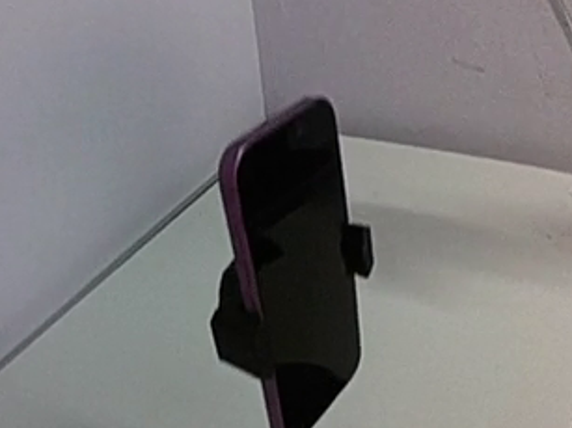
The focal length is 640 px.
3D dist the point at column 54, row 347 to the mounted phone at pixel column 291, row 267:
0.38 m
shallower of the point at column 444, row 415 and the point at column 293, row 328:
The point at column 293, row 328
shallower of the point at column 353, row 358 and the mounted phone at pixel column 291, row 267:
The mounted phone at pixel column 291, row 267
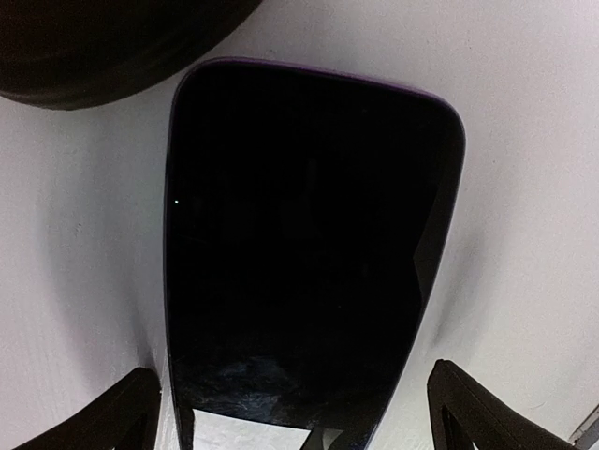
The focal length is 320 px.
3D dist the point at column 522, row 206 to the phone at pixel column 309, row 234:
0.08 m
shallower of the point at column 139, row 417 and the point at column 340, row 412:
The point at column 139, row 417
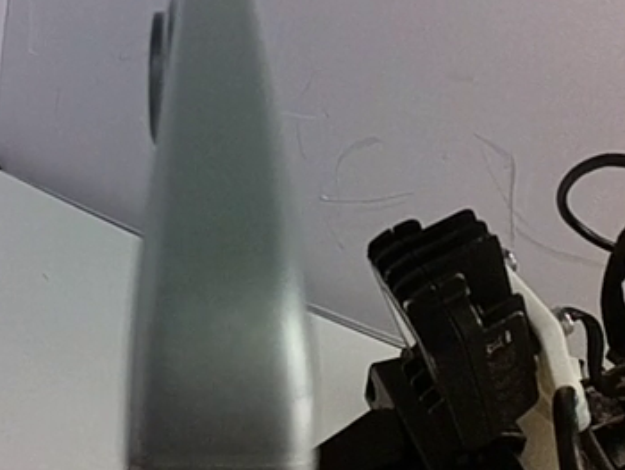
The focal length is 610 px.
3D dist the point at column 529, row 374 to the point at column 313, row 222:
0.53 m
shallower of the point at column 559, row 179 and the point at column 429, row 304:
The point at column 429, row 304
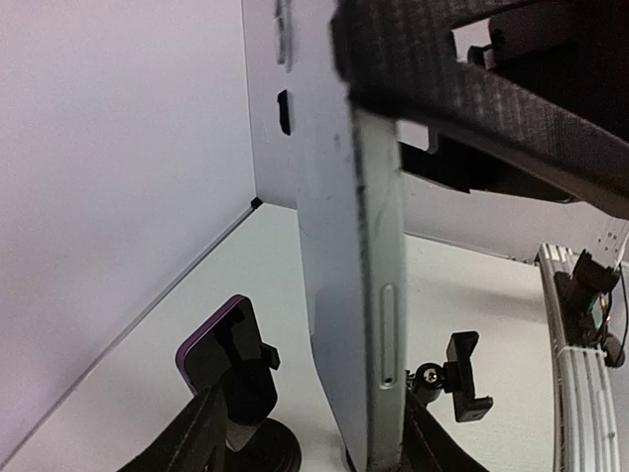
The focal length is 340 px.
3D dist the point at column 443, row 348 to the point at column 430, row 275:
0.18 m
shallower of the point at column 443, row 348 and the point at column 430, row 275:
The point at column 443, row 348
